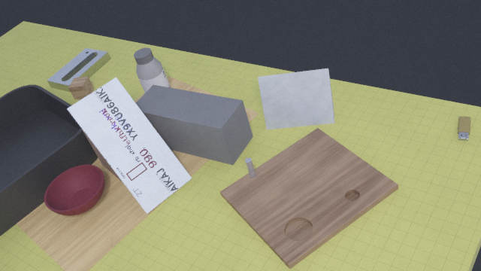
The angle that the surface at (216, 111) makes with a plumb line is 90 degrees.
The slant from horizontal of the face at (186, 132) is 90 degrees.
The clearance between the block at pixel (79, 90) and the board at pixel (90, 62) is 1 cm.
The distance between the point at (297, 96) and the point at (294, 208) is 18 cm.
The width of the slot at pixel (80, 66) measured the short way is 2 cm.
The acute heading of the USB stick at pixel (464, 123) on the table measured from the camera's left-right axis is 70 degrees.
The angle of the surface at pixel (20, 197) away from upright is 0 degrees.
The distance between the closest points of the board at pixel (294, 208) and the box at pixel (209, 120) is 4 cm.
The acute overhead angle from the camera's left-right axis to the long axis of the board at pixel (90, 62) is 59 degrees.
